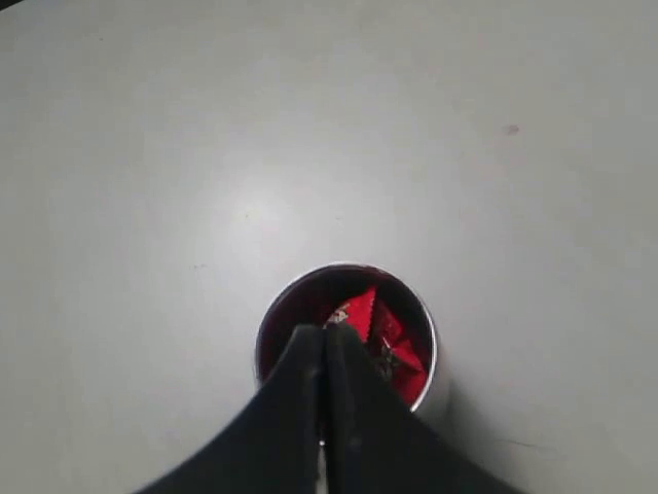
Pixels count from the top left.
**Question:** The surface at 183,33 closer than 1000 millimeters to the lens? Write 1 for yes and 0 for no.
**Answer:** 1

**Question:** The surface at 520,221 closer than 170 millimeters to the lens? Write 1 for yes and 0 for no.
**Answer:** 0

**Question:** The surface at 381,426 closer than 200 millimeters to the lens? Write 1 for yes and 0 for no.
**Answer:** 1

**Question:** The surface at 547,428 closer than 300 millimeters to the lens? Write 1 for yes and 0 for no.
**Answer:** 1

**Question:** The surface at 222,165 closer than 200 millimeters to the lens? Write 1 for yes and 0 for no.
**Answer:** 0

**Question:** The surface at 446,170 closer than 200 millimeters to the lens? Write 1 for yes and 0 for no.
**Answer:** 0

